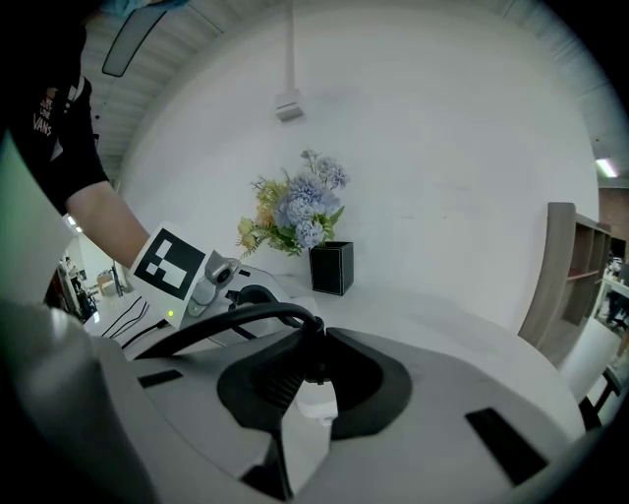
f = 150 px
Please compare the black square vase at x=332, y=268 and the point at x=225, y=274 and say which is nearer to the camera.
the point at x=225, y=274
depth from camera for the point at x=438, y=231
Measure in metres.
0.359m
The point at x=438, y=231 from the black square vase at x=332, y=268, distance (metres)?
0.331m
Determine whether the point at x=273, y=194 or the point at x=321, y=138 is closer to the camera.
the point at x=273, y=194
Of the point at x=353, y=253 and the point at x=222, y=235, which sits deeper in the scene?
the point at x=222, y=235
